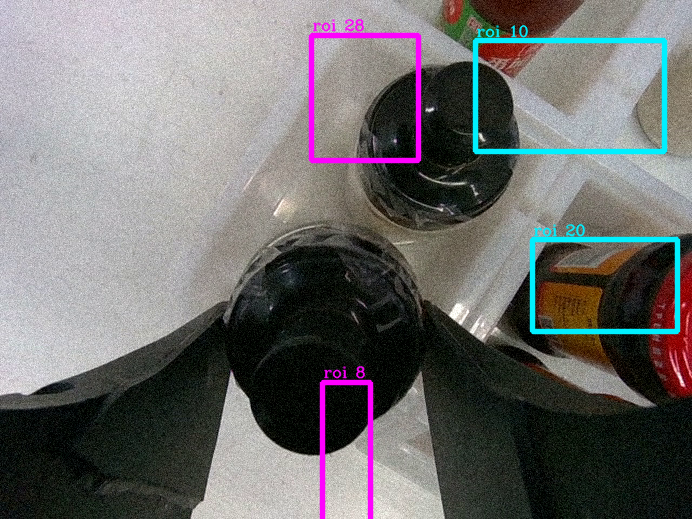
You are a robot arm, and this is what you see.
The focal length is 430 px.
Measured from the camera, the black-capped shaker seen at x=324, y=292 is 4.4 inches away.
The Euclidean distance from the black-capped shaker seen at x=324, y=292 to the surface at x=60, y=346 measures 8.9 inches.
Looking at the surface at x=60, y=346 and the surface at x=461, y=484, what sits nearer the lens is the surface at x=461, y=484.
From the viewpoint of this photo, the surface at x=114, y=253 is 10.1 inches away.
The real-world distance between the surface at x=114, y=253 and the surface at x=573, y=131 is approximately 10.0 inches.
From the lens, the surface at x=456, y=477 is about 3.9 inches away.
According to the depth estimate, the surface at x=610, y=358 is 6.3 inches from the camera.
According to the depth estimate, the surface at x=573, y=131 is 7.0 inches from the camera.
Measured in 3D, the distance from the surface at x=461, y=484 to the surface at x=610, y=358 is 3.9 inches.
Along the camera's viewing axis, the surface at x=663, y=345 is 5.1 inches out.
